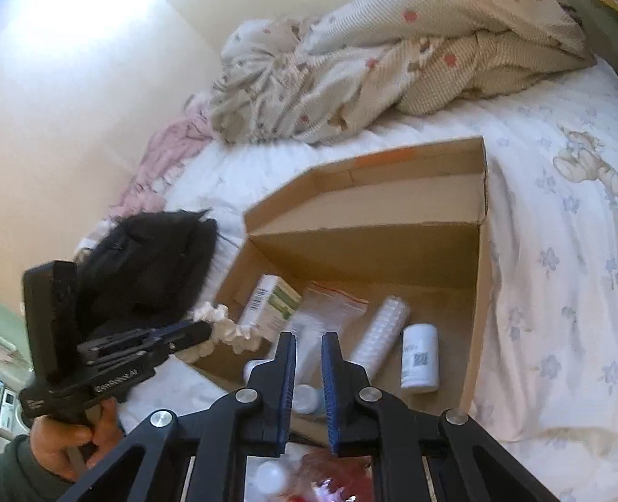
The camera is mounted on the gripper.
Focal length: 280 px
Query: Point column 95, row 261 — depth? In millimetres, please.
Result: 460 millimetres, roughly.
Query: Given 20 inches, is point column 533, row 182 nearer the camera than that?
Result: Yes.
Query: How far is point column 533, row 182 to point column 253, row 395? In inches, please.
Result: Just about 12.9 inches.
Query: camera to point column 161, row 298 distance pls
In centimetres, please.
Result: 47.7 centimetres.
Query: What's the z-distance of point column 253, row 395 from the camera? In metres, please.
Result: Estimated at 0.076 metres.
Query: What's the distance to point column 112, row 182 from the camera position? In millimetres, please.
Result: It's roughly 1204 millimetres from the lens.
